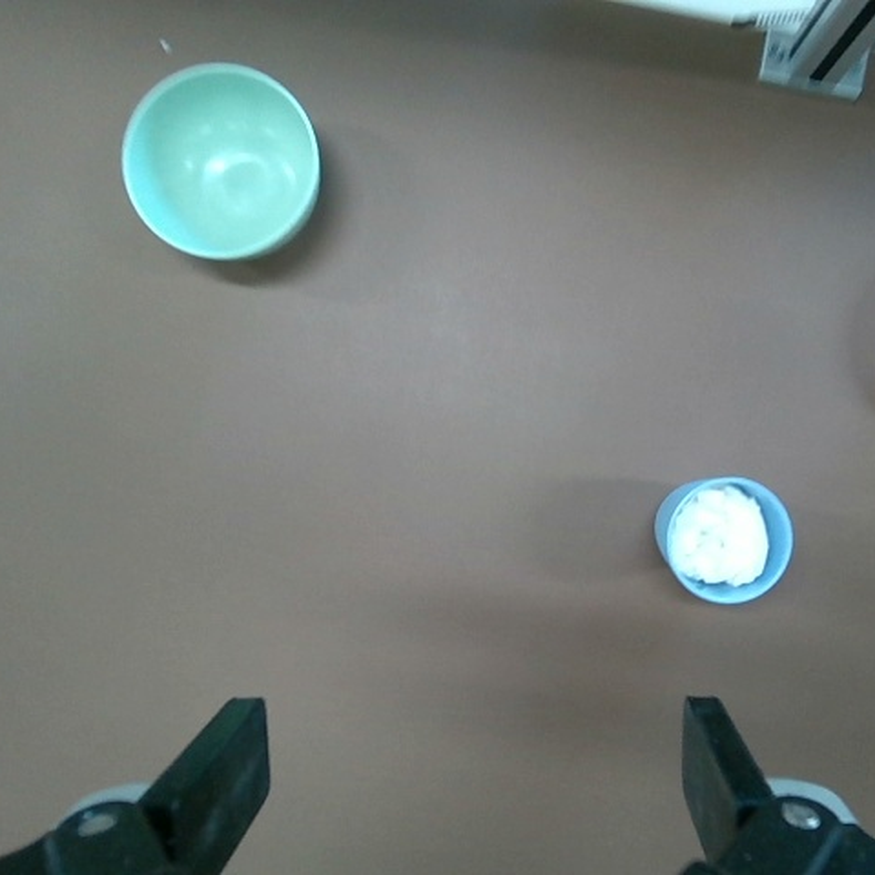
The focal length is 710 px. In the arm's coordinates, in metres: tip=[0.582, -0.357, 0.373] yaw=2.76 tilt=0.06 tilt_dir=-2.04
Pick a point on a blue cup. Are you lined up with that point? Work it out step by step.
Blue cup: at (777, 518)
Spot straight below the gripper: (506, 513)
Offset right in the image ≈ 0.191 m
Offset up in the image ≈ 0.000 m
Image right, in the arm's axes = (cos(yaw), sin(yaw)) = (cos(2.76), sin(2.76)) = (-0.928, 0.372)
Image up, in the arm's axes = (-sin(yaw), cos(yaw)) = (-0.372, -0.928)
Move = offset right × image right + offset up × image up = 0.191 × (-0.928, 0.372) + 0.000 × (-0.372, -0.928) = (-0.177, 0.071) m
Target = tip + move = (0.582, -0.357) + (-0.177, 0.071) = (0.405, -0.286) m
Distance to move = √((-0.177)² + 0.071²) = 0.191 m
Lined up (within 0.02 m)? 0.191 ≥ 0.02, so no
